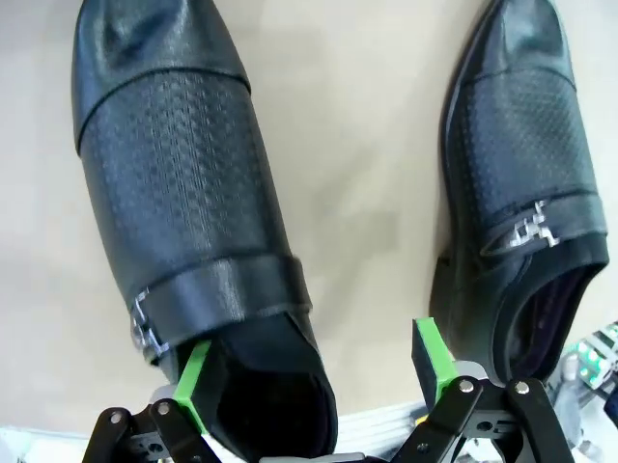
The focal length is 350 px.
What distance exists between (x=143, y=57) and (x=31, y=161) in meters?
0.10

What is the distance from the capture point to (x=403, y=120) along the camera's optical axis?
7.50 inches

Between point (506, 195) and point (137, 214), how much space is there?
0.17 meters

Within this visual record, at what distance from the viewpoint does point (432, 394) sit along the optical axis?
101mm

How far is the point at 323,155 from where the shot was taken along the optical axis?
0.617 feet

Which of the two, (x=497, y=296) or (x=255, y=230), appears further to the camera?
(x=497, y=296)

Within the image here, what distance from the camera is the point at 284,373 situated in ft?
0.41

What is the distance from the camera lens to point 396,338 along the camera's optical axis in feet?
0.86

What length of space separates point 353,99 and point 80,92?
136 mm

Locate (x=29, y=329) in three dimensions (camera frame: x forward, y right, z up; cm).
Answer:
(18.0, -19.3, -6.4)

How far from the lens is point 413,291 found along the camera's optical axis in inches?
9.69

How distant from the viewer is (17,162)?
0.466ft

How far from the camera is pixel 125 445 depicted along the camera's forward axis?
8.1 centimetres

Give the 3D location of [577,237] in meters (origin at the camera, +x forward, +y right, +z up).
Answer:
(0.143, 0.137, 0.000)

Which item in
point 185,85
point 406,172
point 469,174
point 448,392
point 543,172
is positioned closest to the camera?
point 448,392

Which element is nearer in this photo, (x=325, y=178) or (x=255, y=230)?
(x=255, y=230)

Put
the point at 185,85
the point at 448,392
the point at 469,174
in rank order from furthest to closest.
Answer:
the point at 469,174 → the point at 185,85 → the point at 448,392

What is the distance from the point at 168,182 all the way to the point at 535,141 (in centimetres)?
18.1

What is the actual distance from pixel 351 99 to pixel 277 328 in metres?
0.13

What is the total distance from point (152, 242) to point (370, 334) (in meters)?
0.18

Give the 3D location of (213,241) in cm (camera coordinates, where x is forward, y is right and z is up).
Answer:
(11.5, -3.2, -0.2)

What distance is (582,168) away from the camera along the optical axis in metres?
0.15

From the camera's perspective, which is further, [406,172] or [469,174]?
[406,172]
